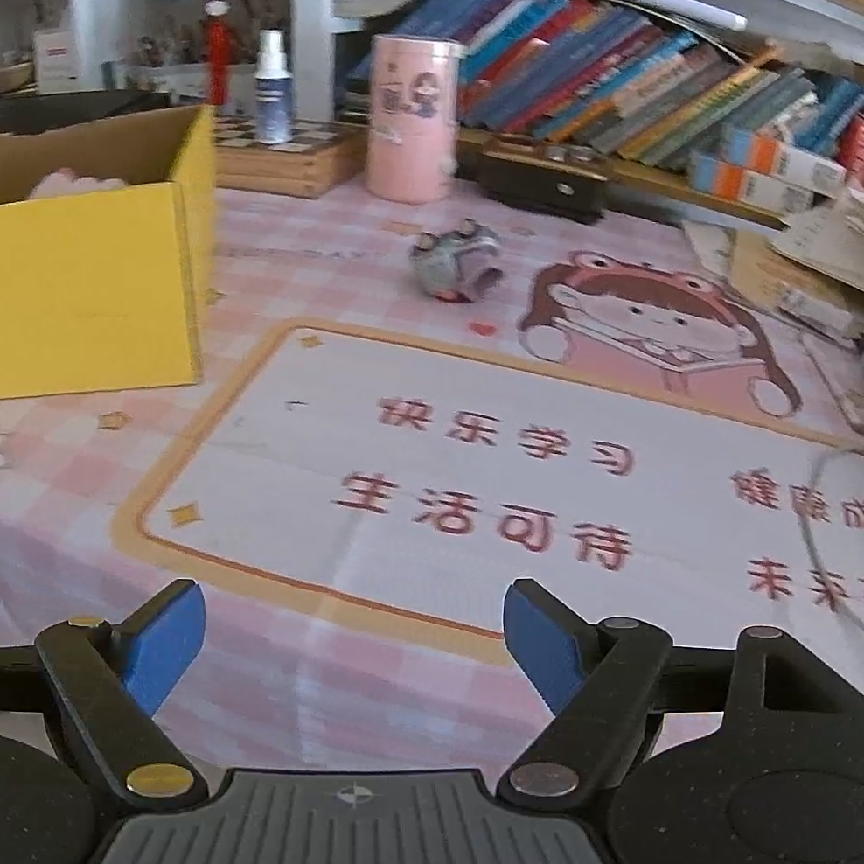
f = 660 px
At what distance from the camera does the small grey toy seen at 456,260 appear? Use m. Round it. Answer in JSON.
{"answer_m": 0.42}
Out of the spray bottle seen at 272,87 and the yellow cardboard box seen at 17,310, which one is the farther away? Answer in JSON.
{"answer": "spray bottle"}
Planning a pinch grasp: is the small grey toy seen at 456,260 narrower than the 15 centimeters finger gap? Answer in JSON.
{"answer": true}
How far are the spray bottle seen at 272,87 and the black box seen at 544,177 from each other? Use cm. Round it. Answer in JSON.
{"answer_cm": 28}
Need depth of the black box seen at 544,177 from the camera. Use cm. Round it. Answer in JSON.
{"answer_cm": 58}
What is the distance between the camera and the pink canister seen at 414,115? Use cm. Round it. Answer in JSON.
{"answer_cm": 54}
